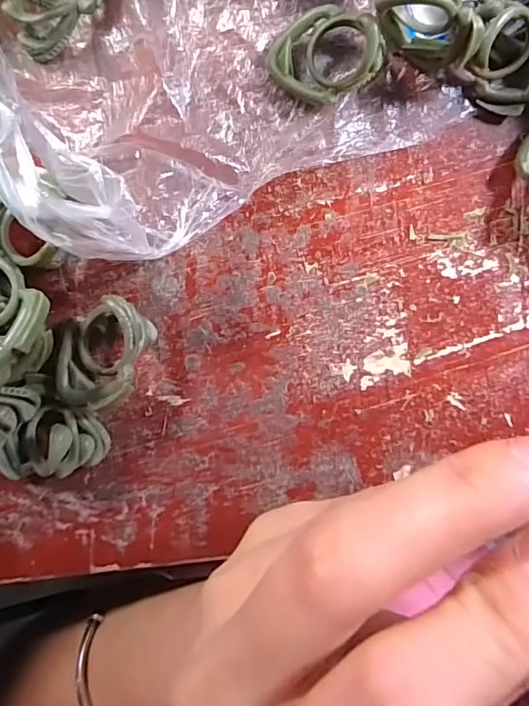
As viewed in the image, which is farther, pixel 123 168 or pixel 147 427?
pixel 147 427

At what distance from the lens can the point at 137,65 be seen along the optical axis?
0.471ft

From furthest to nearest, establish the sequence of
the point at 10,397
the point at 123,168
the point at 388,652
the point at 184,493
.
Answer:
the point at 184,493 → the point at 10,397 → the point at 123,168 → the point at 388,652

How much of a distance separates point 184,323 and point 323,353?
0.169 feet

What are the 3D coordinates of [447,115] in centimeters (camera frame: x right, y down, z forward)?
(6.3, -8.2, 14.9)

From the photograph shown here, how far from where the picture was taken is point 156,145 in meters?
0.147

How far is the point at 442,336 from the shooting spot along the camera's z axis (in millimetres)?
171

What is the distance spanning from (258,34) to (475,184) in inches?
3.63

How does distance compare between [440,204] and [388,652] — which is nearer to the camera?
[388,652]

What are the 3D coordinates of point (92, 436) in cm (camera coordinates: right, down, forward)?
(-6.0, 2.6, 17.5)

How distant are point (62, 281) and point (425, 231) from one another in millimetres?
131

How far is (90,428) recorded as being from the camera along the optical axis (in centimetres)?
17.5

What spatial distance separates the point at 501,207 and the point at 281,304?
86mm

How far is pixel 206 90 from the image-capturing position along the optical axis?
147mm

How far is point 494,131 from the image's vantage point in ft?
0.496

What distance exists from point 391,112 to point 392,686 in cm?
14.9

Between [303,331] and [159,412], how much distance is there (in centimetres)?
6.0

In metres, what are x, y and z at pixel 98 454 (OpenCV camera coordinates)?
(-0.058, 0.032, 0.179)

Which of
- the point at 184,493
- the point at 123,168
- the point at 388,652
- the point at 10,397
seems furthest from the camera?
the point at 184,493

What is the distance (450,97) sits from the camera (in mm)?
146

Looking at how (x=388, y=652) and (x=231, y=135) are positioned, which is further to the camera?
(x=231, y=135)

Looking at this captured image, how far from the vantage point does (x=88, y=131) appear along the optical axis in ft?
0.503

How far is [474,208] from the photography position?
0.158 metres
